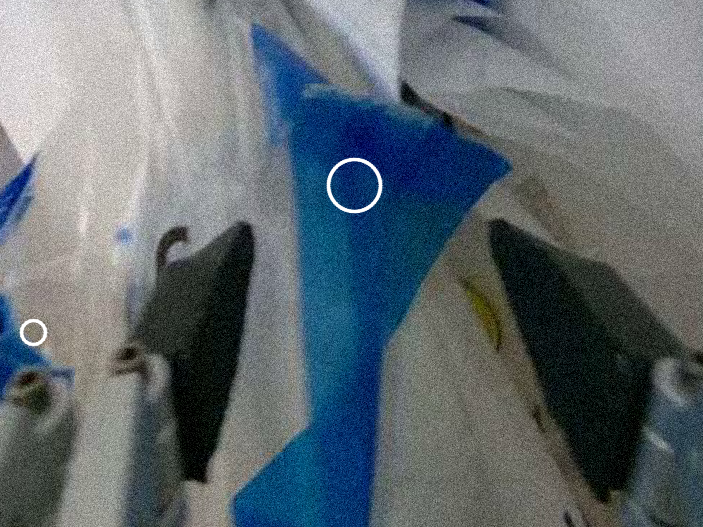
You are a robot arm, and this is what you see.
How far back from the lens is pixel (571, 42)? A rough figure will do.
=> about 179 mm
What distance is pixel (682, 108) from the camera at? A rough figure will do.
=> about 165 mm
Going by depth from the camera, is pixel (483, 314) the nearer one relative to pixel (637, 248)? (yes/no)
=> no
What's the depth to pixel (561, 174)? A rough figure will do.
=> about 182 mm
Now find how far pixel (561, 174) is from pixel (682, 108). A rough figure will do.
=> about 40 mm
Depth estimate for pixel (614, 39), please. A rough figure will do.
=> about 170 mm
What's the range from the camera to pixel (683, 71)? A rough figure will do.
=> about 161 mm
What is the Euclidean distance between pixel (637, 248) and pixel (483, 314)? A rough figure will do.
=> about 82 mm
